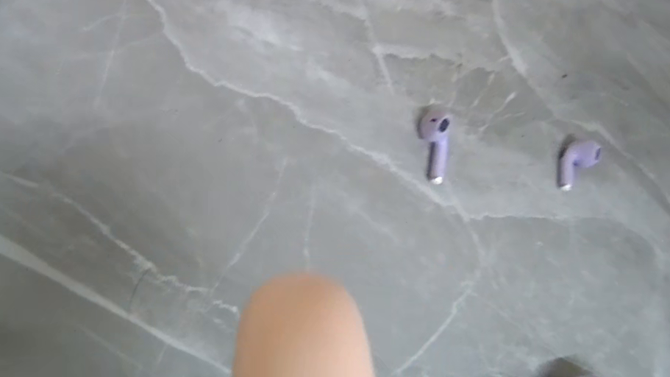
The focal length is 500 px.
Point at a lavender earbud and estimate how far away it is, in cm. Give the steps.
Position in the image: (437, 120)
Edges: (428, 177), (437, 107)
Span in pixels = √((437 - 428)² + (177 - 107)²) = 71 px
Real span ≈ 3.2 cm
Distance from the camera = focal length · real span / span in pixels = 500 · 3.2 / 71 = 22.5 cm
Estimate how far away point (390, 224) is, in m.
0.218
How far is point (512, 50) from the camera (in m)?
0.291
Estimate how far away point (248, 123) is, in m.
0.204
